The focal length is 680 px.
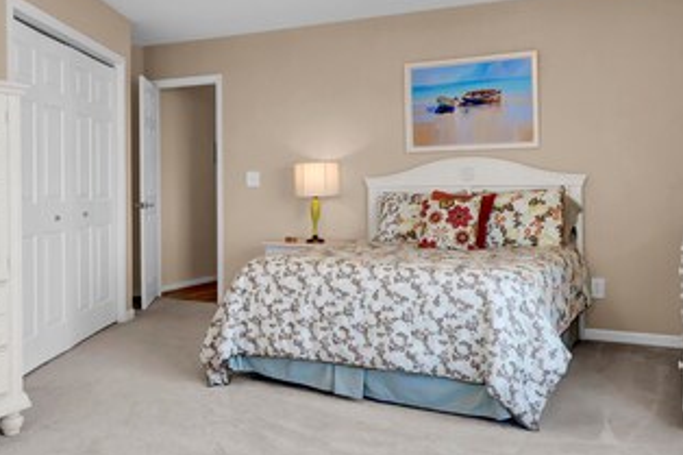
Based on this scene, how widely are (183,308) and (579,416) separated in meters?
3.52

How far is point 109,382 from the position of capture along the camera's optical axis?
12.0 feet

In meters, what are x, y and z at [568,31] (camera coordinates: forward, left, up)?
(4.63, -1.52, 1.33)

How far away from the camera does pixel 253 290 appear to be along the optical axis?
360 centimetres

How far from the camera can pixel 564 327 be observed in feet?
12.4

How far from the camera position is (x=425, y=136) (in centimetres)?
507

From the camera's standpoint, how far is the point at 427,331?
319cm

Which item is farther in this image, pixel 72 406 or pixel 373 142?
pixel 373 142

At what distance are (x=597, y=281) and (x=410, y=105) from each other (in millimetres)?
1797

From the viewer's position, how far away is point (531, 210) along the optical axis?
4.45 m

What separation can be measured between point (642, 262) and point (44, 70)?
3975 millimetres

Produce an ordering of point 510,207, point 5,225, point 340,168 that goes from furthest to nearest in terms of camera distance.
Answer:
point 340,168 → point 510,207 → point 5,225

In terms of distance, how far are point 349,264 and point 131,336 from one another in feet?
6.70

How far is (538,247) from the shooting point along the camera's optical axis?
432 centimetres

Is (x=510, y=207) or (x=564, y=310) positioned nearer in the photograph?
(x=564, y=310)

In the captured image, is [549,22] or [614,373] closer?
[614,373]

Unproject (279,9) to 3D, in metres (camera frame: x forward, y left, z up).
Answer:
(4.99, 0.47, 1.63)

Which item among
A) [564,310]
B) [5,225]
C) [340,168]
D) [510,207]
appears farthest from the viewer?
[340,168]

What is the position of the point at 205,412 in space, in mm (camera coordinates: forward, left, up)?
(3197, 648, -869)

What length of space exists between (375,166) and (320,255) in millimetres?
1622

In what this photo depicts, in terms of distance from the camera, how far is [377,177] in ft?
17.1

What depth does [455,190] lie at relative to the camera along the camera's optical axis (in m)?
4.94

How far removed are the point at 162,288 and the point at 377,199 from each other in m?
2.41
